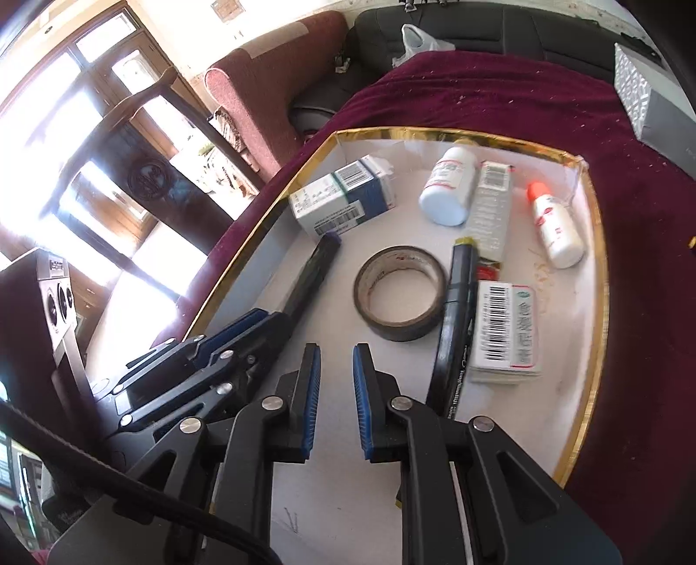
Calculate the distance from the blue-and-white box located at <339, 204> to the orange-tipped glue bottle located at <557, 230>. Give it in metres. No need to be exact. That's roughly 0.15 m.
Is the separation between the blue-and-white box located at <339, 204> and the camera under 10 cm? No
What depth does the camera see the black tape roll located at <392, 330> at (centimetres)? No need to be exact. Maybe 15 cm.
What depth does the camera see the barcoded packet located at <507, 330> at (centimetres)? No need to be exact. Maybe 10 cm.
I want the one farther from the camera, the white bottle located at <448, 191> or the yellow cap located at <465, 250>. The white bottle is deeper.
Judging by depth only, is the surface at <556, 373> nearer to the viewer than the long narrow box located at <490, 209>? Yes
